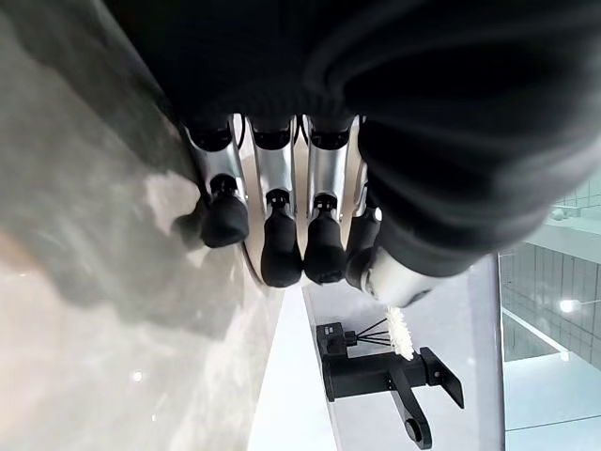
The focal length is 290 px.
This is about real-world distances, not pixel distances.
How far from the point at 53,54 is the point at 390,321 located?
46.6cm

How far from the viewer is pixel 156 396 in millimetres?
87

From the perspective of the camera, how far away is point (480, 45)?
0.042 m

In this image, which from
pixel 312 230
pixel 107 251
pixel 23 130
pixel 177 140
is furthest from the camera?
pixel 312 230

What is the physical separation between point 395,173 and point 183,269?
7.9 cm

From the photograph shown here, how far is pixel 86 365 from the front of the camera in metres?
0.063

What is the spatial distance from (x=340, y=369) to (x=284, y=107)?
451 millimetres

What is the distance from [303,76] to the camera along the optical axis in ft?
0.207

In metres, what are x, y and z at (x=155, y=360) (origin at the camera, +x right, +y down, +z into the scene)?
(-0.045, 0.035, 0.087)

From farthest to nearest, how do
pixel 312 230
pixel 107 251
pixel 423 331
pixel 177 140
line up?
pixel 423 331 > pixel 312 230 > pixel 177 140 > pixel 107 251

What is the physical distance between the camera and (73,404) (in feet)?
0.199

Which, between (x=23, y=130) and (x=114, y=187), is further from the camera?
(x=114, y=187)

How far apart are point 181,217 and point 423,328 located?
0.494 meters

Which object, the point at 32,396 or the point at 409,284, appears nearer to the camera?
the point at 32,396

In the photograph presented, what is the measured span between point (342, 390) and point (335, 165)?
1.371 ft

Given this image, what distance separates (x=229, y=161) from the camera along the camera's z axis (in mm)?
107

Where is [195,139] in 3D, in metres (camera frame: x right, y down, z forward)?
(-0.038, -0.035, 0.098)

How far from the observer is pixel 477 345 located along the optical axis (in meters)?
0.510

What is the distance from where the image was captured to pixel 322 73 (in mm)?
60

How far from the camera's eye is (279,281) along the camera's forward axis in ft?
0.405

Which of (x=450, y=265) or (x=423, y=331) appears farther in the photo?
(x=423, y=331)

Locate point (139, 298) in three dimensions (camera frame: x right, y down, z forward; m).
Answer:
(-0.047, 0.016, 0.082)

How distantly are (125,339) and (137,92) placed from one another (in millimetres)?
64
